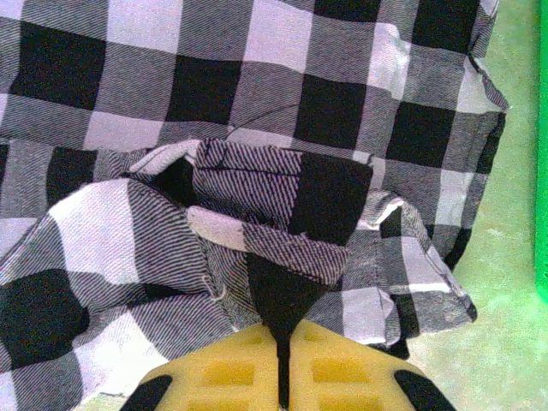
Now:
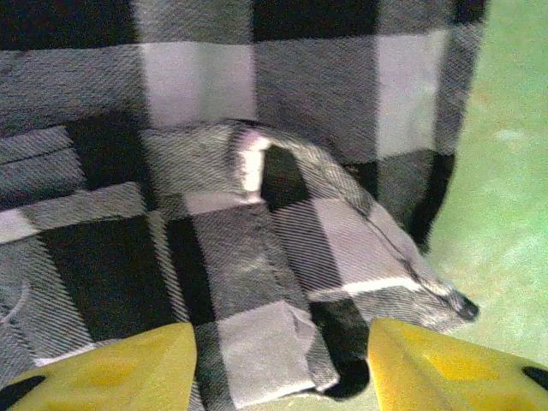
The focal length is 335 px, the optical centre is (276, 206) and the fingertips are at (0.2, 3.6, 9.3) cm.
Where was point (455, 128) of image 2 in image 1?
[472, 216]
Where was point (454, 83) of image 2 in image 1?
[474, 197]
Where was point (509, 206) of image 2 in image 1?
[492, 273]
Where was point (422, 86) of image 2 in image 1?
[459, 195]
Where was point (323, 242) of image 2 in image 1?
[401, 260]
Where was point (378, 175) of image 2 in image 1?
[433, 232]
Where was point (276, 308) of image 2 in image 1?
[373, 290]
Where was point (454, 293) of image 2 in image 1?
[467, 296]
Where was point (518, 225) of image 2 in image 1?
[497, 286]
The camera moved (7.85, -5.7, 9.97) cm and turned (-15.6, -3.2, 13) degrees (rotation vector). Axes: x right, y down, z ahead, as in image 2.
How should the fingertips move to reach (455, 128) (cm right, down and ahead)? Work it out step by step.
In image 1: (472, 216)
Lens distortion: small
Corrected for the turn = (472, 216) rotated by (15.6, 3.2, -13) degrees = (495, 71)
Parallax in y = 71 − 128 = -57 px
Pixels from centre = 71 − 206 = -135 px
Depth = (focal length × move down − pixels from centre × move ahead) ÷ parallax = (335 × (-5.7) − (-135) × 9.97) ÷ (-57) = (-1909.5 − (-1345.95)) ÷ (-57) = -563.55 ÷ (-57) = 9.9 cm
Right of the camera = (x − centre x) × depth ÷ focal length = (455 − 276) × 9.9 ÷ 335 = 5.3 cm
Down from the camera = (y − centre y) × depth ÷ focal length = (128 − 206) × 9.9 ÷ 335 = -2.3 cm
From the fingertips = (right, down, depth) − fingertips = (5.3, -2.3, 9.9) − (0.2, 3.6, 9.3) = (5.1, -5.9, 0.6) cm
Between the fingers? no
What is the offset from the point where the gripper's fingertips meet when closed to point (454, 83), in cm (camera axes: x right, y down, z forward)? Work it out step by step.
In image 1: (474, 197)
Lens distortion: small
Corrected for the turn = (474, 197) rotated by (15.6, 3.2, -13) degrees = (496, 49)
Parallax in x = 496 − 454 = 42 px
Pixels from centre = 496 − 276 = 220 px
Depth = (focal length × move right − pixels from centre × move ahead) ÷ parallax = (335 × 7.85 − 220 × 9.97) ÷ 42 = (2629.75 − 2193.4) ÷ 42 = 436.35 ÷ 42 = 10.4 cm
Right of the camera = (x − centre x) × depth ÷ focal length = (454 − 276) × 10.4 ÷ 335 = 5.5 cm
Down from the camera = (y − centre y) × depth ÷ focal length = (83 − 206) × 10.4 ÷ 335 = -3.8 cm
From the fingertips = (right, down, depth) − fingertips = (5.5, -3.8, 10.4) − (0.2, 3.6, 9.3) = (5.3, -7.4, 1.1) cm
Between the fingers? no
